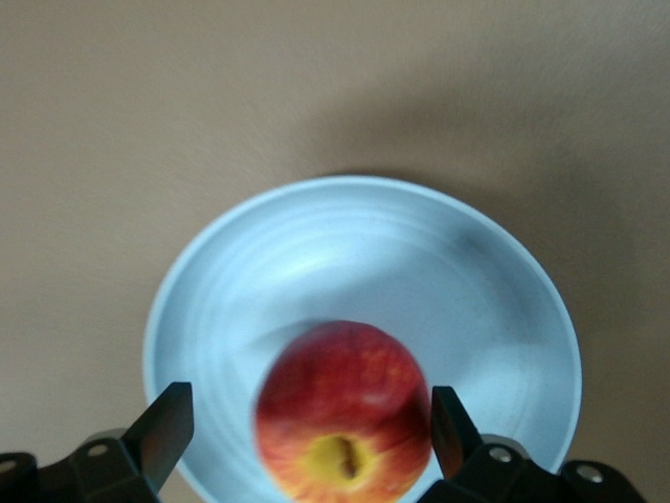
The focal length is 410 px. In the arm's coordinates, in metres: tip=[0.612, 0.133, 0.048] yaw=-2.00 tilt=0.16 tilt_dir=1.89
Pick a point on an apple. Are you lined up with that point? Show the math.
Apple: at (342, 418)
Where the gripper would land: (312, 409)
Gap right in the picture ~ 0.015 m
Gap up in the picture ~ 0.009 m (measured parallel to the ground, though from here the point appears below the landing spot)
Picture right, in the arm's axes = (cos(yaw), sin(yaw)) = (cos(-2.00), sin(-2.00)) = (-0.416, -0.909)
Picture up, in the arm's axes = (-sin(yaw), cos(yaw)) = (0.909, -0.416)
Move = gap right * picture right + gap up * picture up = 0.015 * (-0.416, -0.909) + 0.009 * (0.909, -0.416) = (0.002, -0.017) m
Goal = tip + move = (0.612, 0.133) + (0.002, -0.017) = (0.614, 0.116) m
Distance to move = sqrt(0.002**2 + (-0.017)**2) = 0.017 m
Lined up (within 0.02 m)? 0.017 < 0.02, so yes
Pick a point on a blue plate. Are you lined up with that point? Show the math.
Blue plate: at (389, 254)
Where the gripper would land: (312, 409)
Gap right in the picture ~ 0.031 m
Gap up in the picture ~ 0.056 m
Picture right, in the arm's axes = (cos(yaw), sin(yaw)) = (cos(-2.00), sin(-2.00)) = (-0.416, -0.909)
Picture up, in the arm's axes = (-sin(yaw), cos(yaw)) = (0.909, -0.416)
Move = gap right * picture right + gap up * picture up = 0.031 * (-0.416, -0.909) + 0.056 * (0.909, -0.416) = (0.038, -0.051) m
Goal = tip + move = (0.612, 0.133) + (0.038, -0.051) = (0.650, 0.082) m
Distance to move = sqrt(0.038**2 + (-0.051)**2) = 0.064 m
Lined up (within 0.02 m)? 0.064 >= 0.02, so no
